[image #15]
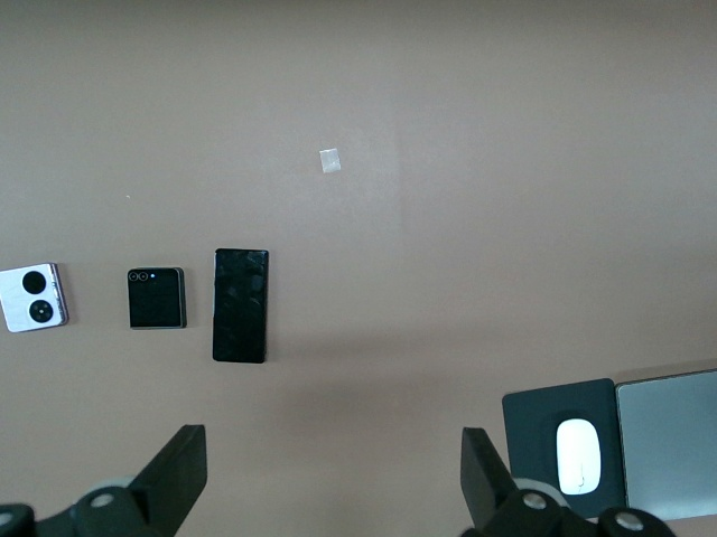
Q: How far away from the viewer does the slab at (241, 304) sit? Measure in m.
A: approx. 0.597 m
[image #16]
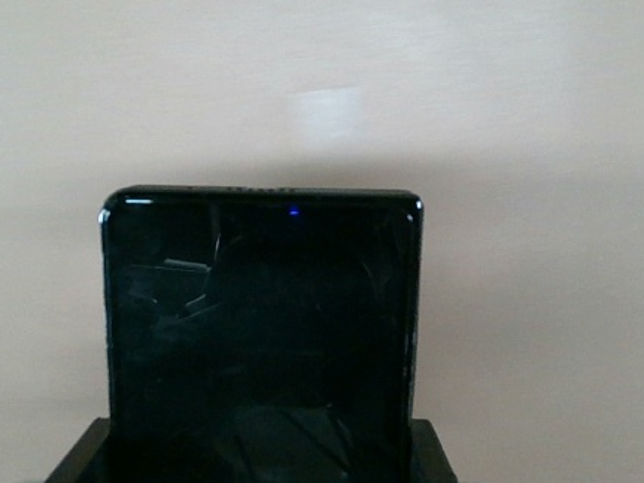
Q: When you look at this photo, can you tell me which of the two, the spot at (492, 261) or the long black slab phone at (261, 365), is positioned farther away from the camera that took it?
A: the spot at (492, 261)
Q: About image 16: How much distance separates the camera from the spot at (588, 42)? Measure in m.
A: approx. 0.217 m
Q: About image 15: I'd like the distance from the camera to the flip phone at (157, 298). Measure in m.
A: approx. 0.587 m
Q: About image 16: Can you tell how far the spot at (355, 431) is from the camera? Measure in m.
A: approx. 0.133 m
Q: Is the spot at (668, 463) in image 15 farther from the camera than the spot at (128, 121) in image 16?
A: yes
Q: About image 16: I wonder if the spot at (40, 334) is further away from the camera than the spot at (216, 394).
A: yes
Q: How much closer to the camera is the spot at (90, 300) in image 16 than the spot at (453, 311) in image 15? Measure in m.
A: 0.362 m
